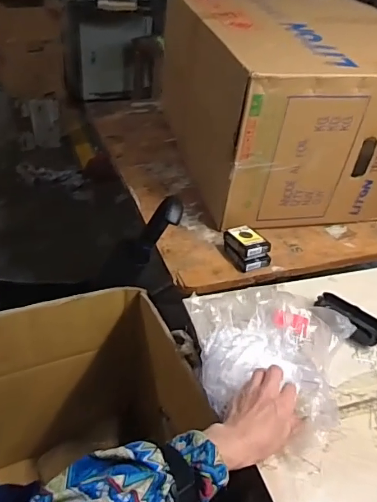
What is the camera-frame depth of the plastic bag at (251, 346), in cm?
61.3
